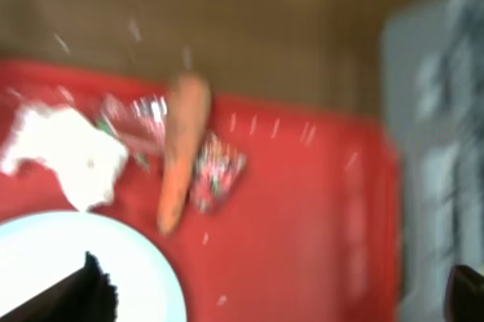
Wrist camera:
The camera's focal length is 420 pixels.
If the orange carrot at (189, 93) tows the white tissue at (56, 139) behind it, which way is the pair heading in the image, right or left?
right
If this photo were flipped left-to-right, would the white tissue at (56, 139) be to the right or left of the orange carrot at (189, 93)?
right
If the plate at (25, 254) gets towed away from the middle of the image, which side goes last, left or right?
right
